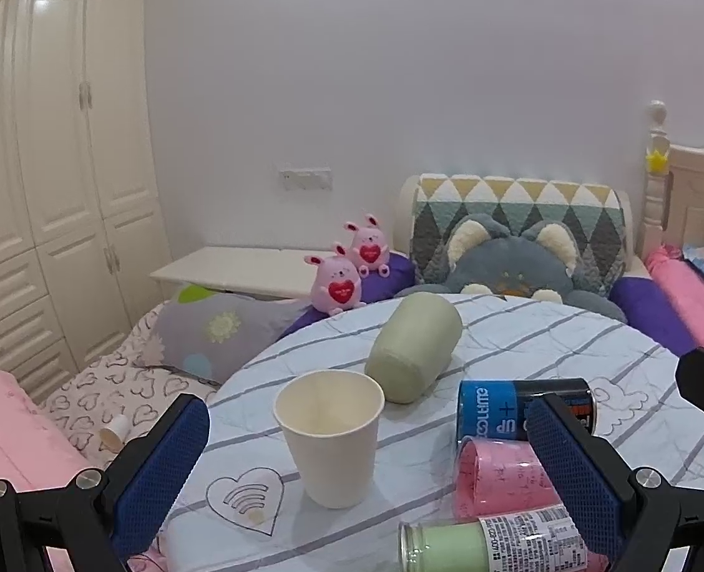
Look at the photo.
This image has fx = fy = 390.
- Estimate, in the real 3D scene, the distance from the surface at [404, 507] to the surface at [409, 195]. Give it in mm.
- Roughly 1056 mm.
- Which is the closer of the two, the surface at [404, 507] or the surface at [464, 209]?
- I'd say the surface at [404, 507].
- I want to know how far the surface at [238, 87] is from the camera. Give it in mm.
- 1447 mm, roughly.
